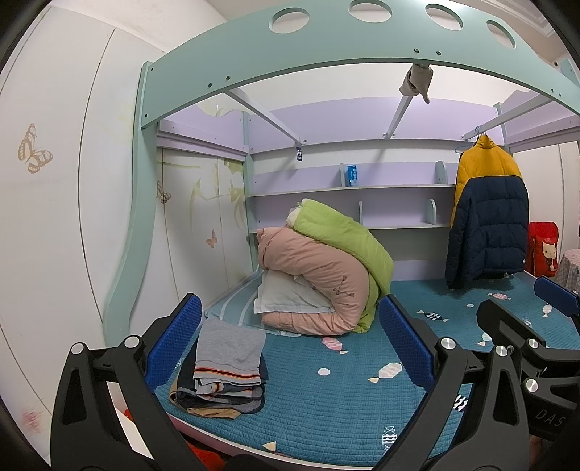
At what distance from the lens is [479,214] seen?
32.45 inches

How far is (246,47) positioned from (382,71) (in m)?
1.095

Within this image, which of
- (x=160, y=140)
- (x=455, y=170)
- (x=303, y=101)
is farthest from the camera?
(x=303, y=101)

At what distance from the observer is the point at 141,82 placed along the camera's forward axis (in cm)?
57.3

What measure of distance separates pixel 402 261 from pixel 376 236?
250mm

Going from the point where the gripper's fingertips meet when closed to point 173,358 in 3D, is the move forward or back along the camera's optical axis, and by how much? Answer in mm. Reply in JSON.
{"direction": "back", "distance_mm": 52}

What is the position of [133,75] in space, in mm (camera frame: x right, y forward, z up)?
(-608, 539, 626)

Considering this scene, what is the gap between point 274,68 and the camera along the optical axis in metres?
0.440

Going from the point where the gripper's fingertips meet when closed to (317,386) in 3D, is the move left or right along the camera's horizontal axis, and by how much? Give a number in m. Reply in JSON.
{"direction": "right", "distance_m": 0.092}

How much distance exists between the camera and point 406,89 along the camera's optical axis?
1.607ft

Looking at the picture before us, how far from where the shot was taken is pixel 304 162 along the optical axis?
136.4 cm

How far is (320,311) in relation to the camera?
0.893 metres

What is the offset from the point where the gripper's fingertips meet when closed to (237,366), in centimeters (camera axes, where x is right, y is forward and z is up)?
(-15.1, 43.4, -34.8)

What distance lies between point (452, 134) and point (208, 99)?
144.8cm

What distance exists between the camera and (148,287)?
723mm

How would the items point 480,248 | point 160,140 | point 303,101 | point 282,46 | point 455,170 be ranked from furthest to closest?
point 303,101 → point 455,170 → point 480,248 → point 160,140 → point 282,46

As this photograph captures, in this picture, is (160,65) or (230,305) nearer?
(160,65)

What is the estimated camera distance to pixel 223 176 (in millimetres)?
1203

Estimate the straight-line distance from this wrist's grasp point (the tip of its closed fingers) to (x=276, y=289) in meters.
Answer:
0.864

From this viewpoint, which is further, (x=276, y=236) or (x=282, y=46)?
(x=276, y=236)

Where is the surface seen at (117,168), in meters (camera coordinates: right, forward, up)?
(-0.587, 0.579, 0.232)

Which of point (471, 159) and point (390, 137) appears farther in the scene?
point (390, 137)

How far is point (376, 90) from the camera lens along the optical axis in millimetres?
1116

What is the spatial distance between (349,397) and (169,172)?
3.511 feet

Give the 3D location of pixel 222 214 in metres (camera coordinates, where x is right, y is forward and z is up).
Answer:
(-0.373, 1.207, 0.120)

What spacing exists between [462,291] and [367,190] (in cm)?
86.5

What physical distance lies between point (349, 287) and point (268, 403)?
1.745 ft
